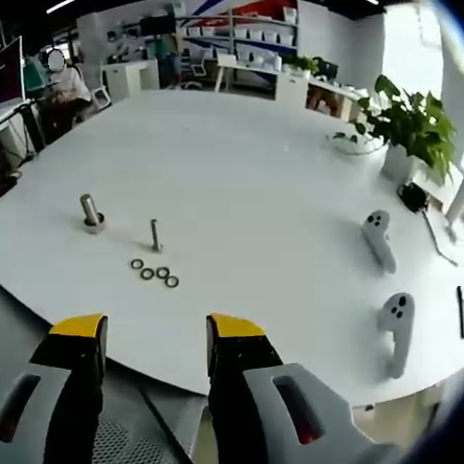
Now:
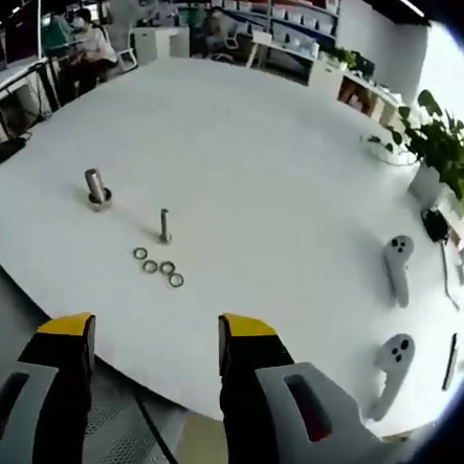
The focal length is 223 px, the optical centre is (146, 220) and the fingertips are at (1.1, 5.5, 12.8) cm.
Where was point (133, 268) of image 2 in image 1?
[131, 277]
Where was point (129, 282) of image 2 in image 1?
[128, 289]
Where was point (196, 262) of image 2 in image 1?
[188, 265]
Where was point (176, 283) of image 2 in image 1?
[172, 284]
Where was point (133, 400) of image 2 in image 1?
[143, 401]
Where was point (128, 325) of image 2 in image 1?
[133, 326]
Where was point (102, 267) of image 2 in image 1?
[103, 279]
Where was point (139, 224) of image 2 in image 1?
[133, 240]
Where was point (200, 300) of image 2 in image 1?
[195, 296]
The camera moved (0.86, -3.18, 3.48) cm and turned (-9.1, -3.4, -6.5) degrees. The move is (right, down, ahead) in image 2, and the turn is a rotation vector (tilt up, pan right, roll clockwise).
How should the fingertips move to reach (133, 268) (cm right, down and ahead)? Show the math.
Match in image 1: (131, 277)
Lens distortion: small
Without the rotation = (131, 277) rotated by (9.1, 3.4, 6.5) degrees = (140, 239)
Disparity in y = 239 − 268 = -29 px
Pixels from centre = 239 − 220 = 19 px
Depth = (focal length × move down − pixels from centre × move ahead) ÷ disparity = (223 × (-3.18) − 19 × 3.48) ÷ (-29) = (-709.14 − 66.12) ÷ (-29) = -775.26 ÷ (-29) = 26.7 cm
Right of the camera ≈ -1.6 cm
Down from the camera ≈ 5.9 cm
From the fingertips = (right, down, depth) − fingertips = (-1.6, 5.9, 26.7) − (1.1, 5.5, 12.8) = (-2.7, 0.4, 13.9) cm
Would the fingertips close on that exact spot? no
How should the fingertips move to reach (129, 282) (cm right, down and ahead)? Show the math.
Match in image 1: (128, 289)
Lens distortion: small
Without the rotation = (128, 289) rotated by (9.1, 3.4, 6.5) degrees = (136, 250)
Disparity in y = 250 − 282 = -32 px
Pixels from centre = 250 − 220 = 30 px
Depth = (focal length × move down − pixels from centre × move ahead) ÷ disparity = (223 × (-3.18) − 30 × 3.48) ÷ (-32) = (-709.14 − 104.4) ÷ (-32) = -813.54 ÷ (-32) = 25.4 cm
Right of the camera ≈ -2.1 cm
Down from the camera ≈ 7.3 cm
From the fingertips = (right, down, depth) − fingertips = (-2.1, 7.3, 25.4) − (1.1, 5.5, 12.8) = (-3.2, 1.8, 12.6) cm
Would the fingertips close on that exact spot? no
